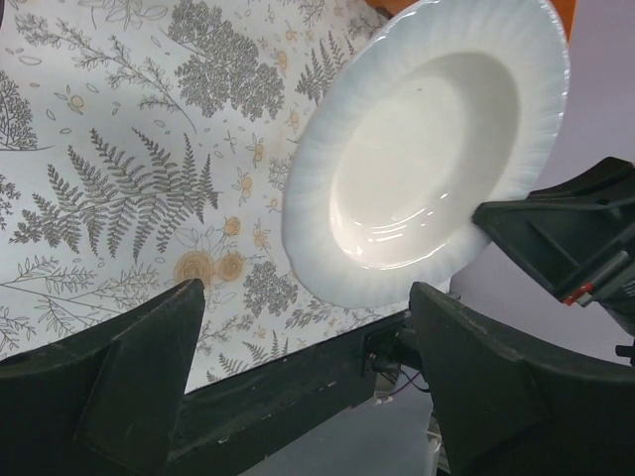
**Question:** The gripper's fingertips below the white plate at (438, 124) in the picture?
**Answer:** yes

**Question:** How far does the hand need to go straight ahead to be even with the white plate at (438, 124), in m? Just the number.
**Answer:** 0.110

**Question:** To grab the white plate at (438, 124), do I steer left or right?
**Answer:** right

